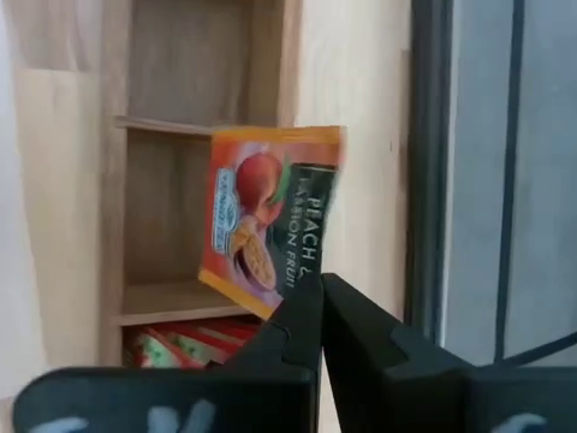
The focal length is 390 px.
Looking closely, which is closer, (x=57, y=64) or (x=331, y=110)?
(x=57, y=64)

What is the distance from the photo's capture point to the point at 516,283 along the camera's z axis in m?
1.745

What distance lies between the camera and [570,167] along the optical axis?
1.838 m

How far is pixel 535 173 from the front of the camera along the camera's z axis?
1718 mm

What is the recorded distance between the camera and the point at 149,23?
0.181 metres

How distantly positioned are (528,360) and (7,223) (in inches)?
87.85

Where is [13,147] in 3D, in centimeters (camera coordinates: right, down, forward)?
(-12.0, -3.0, 16.7)

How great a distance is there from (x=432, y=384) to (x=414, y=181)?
24.5cm

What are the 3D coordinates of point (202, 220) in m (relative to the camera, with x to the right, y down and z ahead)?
(-0.046, 0.002, 0.207)

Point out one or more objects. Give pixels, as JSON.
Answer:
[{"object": "red-orange tea sachet", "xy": [272, 211]}]

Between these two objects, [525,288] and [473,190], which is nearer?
[473,190]

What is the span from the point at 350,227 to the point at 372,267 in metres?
0.035

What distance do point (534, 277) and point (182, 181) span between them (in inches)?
79.44

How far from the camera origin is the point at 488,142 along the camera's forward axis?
1557 mm

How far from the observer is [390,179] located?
269 millimetres

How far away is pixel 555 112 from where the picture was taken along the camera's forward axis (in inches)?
68.39

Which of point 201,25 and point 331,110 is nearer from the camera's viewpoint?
point 201,25

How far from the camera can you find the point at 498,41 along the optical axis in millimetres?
1527
